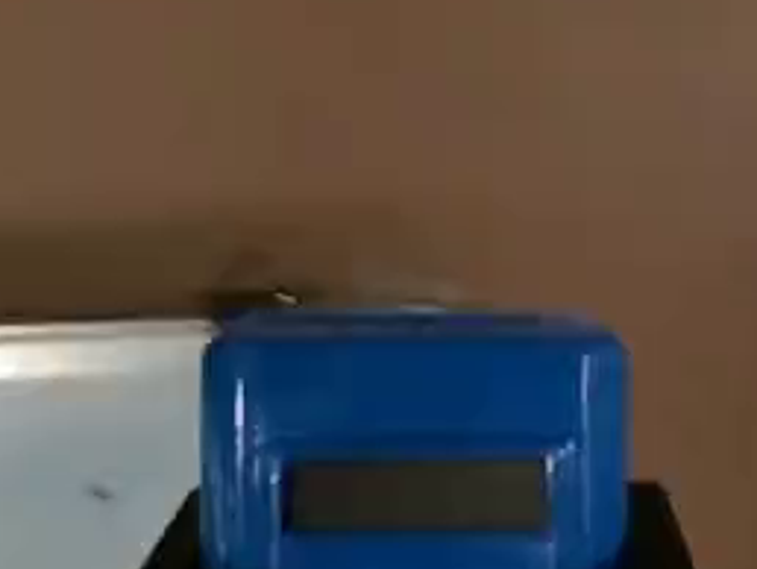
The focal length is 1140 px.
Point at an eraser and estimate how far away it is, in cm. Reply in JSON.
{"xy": [409, 517], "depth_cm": 13.0}
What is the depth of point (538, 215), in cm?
32.4
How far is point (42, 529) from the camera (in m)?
0.30
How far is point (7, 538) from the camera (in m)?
0.30
